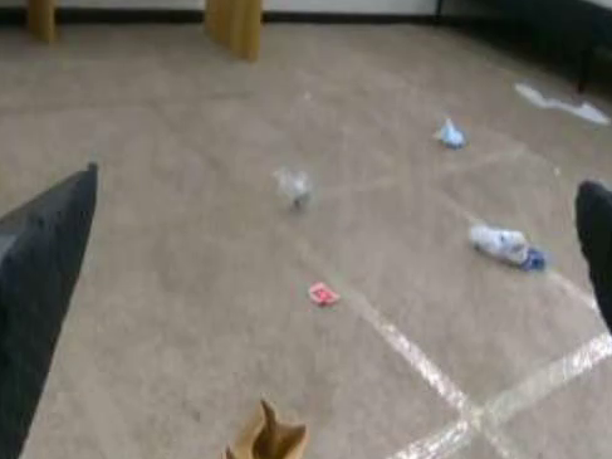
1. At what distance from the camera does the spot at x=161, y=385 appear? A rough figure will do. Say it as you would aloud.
ninety-eight centimetres
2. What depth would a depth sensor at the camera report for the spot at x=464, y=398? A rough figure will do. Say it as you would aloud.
one hundred nine centimetres
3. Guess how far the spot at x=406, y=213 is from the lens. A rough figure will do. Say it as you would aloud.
one hundred sixty-three centimetres
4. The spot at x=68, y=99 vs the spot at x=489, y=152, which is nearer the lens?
the spot at x=68, y=99
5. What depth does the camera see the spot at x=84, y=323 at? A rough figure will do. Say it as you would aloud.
one hundred six centimetres
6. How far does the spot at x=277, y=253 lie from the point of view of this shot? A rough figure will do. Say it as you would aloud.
one hundred thirty-six centimetres
